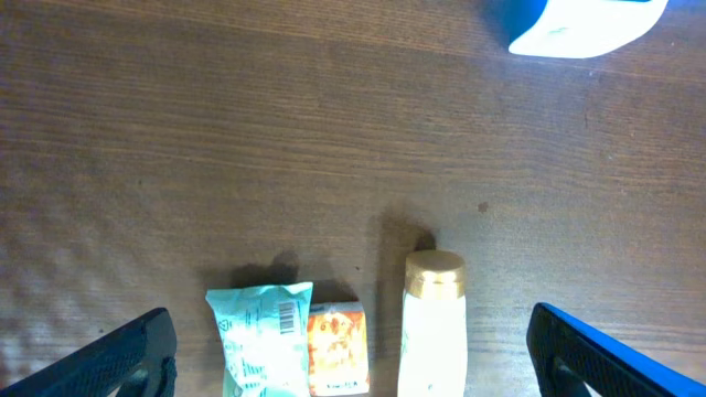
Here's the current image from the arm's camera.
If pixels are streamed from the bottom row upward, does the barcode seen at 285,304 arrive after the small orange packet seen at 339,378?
yes
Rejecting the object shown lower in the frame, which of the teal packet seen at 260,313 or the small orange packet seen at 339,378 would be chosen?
the teal packet
